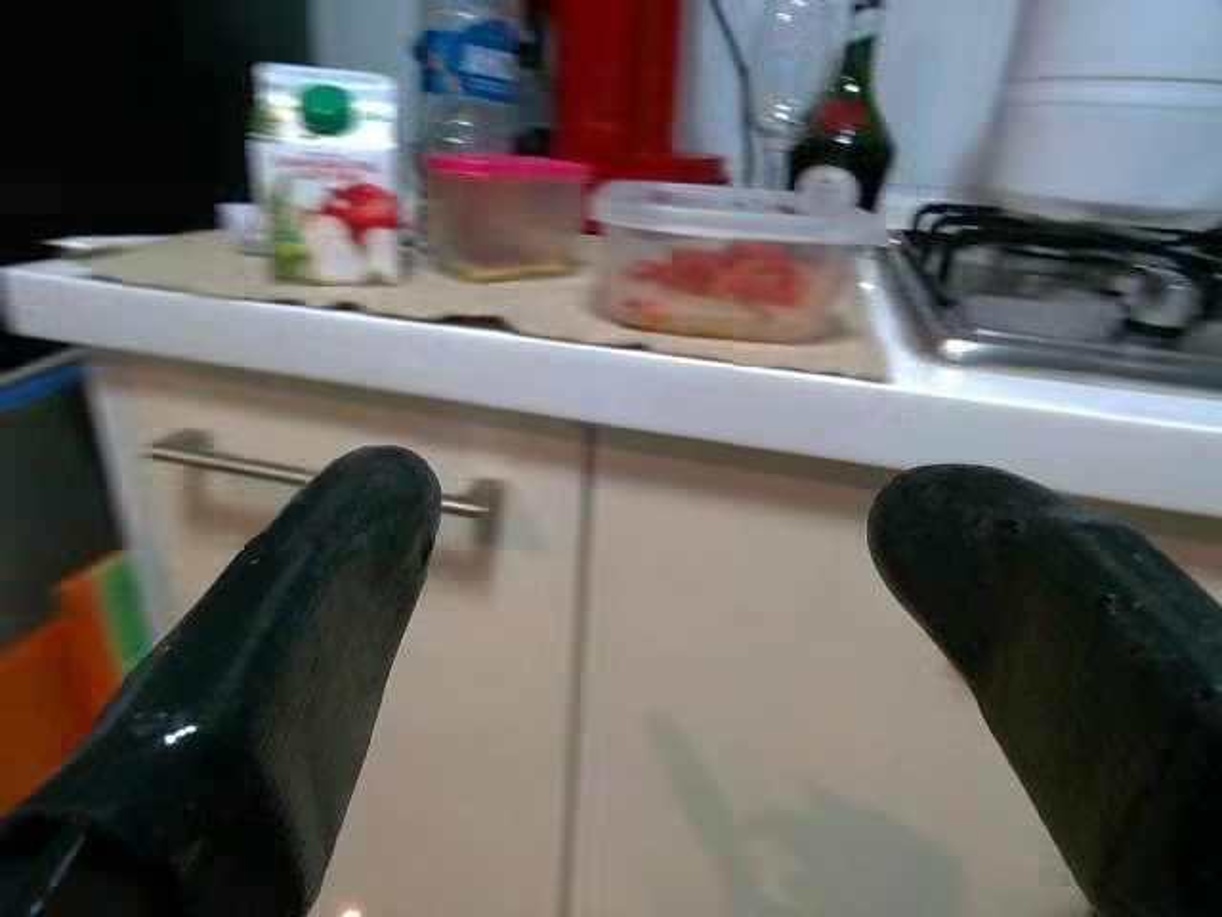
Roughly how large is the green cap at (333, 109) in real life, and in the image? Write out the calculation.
Physical span: about 2.4 cm
Edge pixels: (302, 109), (352, 109)
Apparent span = 352 - 302 = 50 px
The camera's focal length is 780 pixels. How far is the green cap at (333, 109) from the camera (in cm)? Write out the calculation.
Depth = focal length * physical span / apparent span = 780 * 2.4 / 50 = 37.4 cm
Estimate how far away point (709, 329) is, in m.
0.363
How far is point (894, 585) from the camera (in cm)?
10.0
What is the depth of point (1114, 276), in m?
0.486
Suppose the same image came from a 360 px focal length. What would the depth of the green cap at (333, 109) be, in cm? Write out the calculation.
Depth = focal length * physical span / apparent span = 360 * 2.4 / 50 = 17.3 cm
